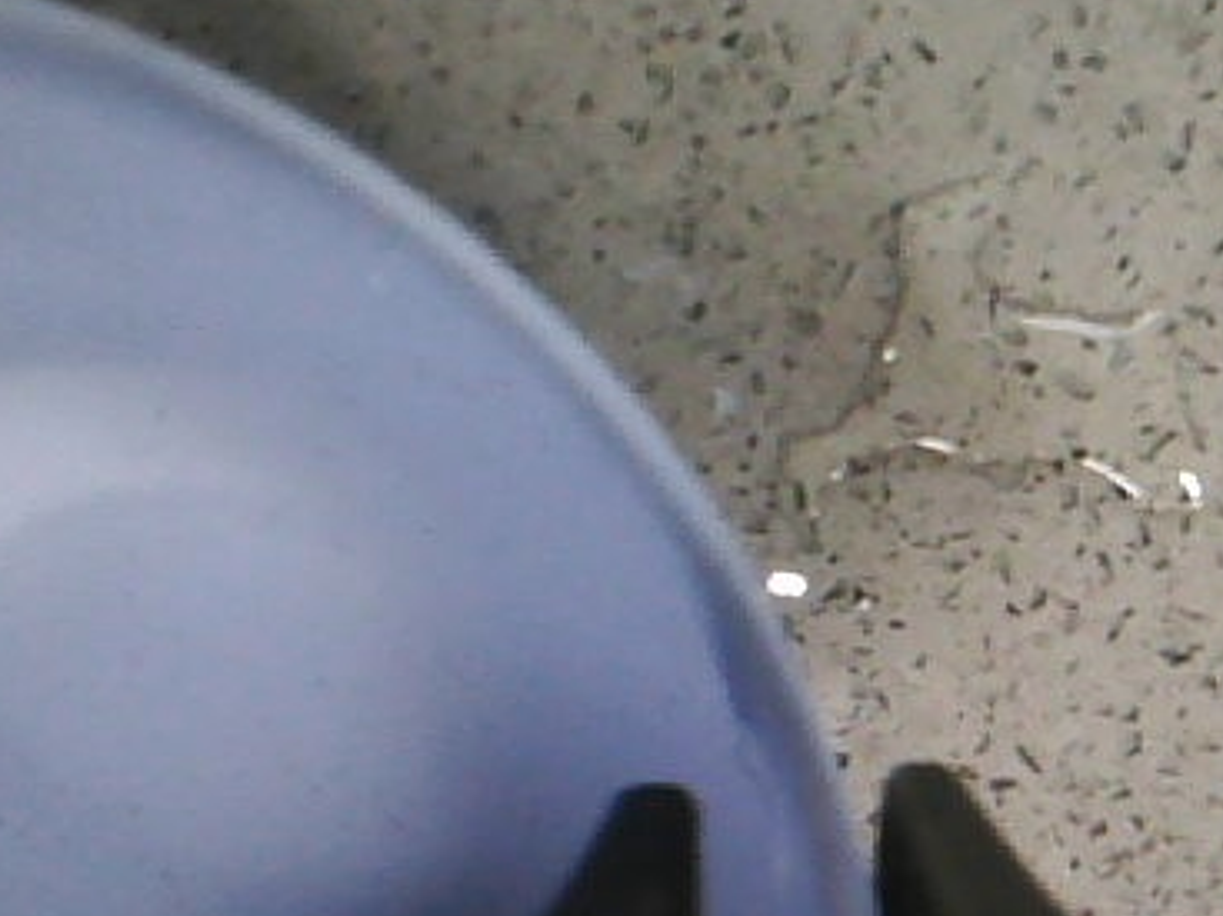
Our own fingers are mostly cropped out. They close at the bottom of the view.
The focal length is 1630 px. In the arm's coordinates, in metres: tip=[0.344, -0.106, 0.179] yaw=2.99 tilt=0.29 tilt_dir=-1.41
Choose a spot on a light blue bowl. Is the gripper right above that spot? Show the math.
Light blue bowl: pixel (218, 591)
Spot straight below the gripper: (829, 792)
Error right in the image ≈ -0.062 m
Error up in the image ≈ 0.016 m
Image right, in the arm's axes = (cos(yaw), sin(yaw)) = (cos(2.99), sin(2.99)) = (-0.989, 0.151)
Image up, in the arm's axes = (-sin(yaw), cos(yaw)) = (-0.151, -0.989)
Move = error right × image right + error up × image up = -0.062 × (-0.989, 0.151) + 0.016 × (-0.151, -0.989) = (0.059, -0.025) m
New position = tip + move = (0.344, -0.106) + (0.059, -0.025) = (0.403, -0.131) m
Distance to move = √(0.059² + (-0.025)²) = 0.064 m
Lined up (within 0.02 m)? 0.064 ≥ 0.02, so no
